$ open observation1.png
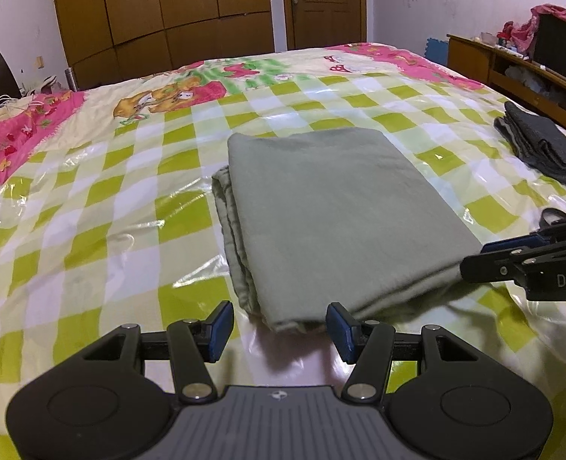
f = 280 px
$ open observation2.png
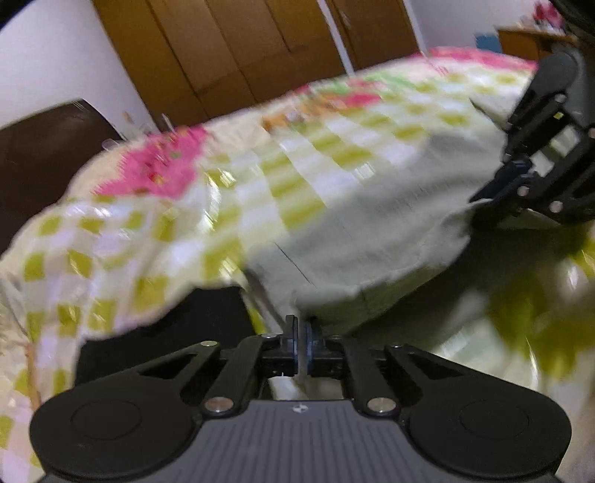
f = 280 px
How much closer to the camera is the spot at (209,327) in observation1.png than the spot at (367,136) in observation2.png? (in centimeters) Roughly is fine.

35 cm

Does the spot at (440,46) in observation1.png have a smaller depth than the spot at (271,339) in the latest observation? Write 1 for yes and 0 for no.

0

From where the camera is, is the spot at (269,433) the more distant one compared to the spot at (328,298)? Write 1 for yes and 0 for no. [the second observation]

0

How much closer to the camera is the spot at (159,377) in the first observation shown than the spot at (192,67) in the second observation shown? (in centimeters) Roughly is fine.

162 cm

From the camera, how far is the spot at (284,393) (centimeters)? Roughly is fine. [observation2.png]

~19 cm

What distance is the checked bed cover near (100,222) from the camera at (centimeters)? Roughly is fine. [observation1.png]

~27 cm

